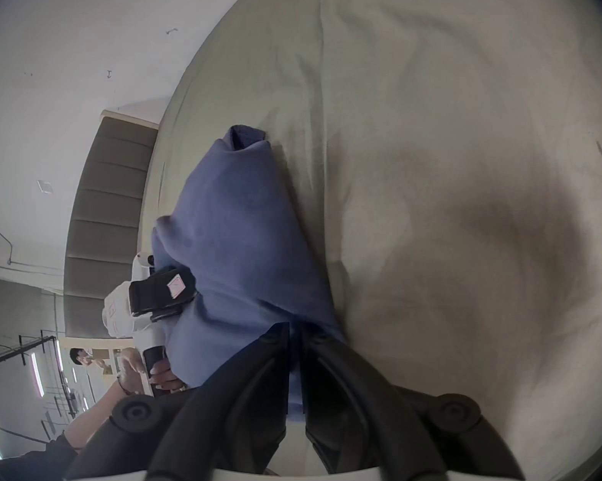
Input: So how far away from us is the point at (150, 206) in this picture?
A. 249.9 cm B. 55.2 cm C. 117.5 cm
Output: B
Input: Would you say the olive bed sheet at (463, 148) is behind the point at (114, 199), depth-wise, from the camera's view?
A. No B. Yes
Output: A
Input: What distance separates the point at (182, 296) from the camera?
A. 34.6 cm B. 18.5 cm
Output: B
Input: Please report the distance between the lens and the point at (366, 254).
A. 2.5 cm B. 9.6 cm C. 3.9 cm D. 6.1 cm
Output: B
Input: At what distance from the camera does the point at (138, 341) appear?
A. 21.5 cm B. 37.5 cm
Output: A
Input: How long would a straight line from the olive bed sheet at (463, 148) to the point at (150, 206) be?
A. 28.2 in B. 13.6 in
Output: A
